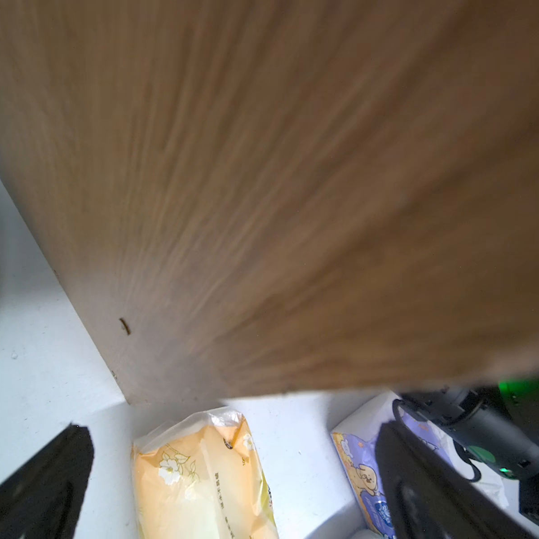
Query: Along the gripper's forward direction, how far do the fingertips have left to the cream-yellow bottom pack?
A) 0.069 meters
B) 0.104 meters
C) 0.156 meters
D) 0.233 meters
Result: A
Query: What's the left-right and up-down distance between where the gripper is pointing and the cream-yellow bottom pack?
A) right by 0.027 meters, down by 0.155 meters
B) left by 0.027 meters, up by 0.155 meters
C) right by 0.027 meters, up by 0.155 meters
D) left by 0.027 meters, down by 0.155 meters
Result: D
